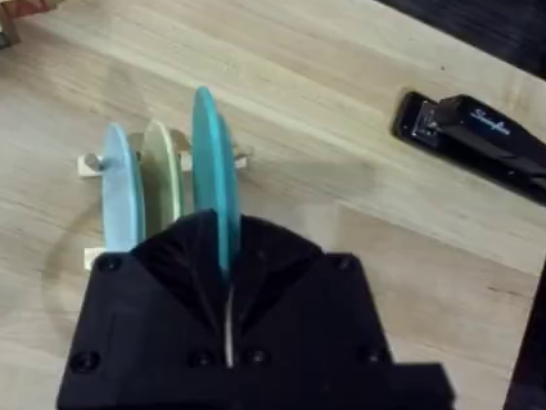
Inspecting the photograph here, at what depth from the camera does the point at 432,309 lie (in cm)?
43.4

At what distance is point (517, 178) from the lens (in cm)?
44.8

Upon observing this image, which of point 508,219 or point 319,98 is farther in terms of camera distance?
point 508,219

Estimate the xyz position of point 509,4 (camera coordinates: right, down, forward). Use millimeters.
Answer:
(787, -675, 1652)

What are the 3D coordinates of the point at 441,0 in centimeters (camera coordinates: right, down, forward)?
(54.1, -66.4, 157.3)

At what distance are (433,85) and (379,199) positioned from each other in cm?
11.6

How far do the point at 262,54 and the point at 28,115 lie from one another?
0.622 feet

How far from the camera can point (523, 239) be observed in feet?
1.523

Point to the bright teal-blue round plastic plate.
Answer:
(210,163)

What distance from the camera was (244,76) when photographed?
0.382 m

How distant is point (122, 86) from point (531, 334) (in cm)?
159.3

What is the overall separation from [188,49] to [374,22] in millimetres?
167

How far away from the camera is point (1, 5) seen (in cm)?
30.4

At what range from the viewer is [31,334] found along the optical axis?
33.2 cm

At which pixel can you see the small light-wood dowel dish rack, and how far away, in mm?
(95,165), 304 mm

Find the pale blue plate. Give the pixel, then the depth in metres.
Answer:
[116, 190], 0.300 metres

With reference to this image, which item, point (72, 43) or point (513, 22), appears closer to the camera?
point (72, 43)

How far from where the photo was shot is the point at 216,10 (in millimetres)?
374

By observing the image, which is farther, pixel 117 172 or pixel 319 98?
pixel 319 98

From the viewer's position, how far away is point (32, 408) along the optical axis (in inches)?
13.09
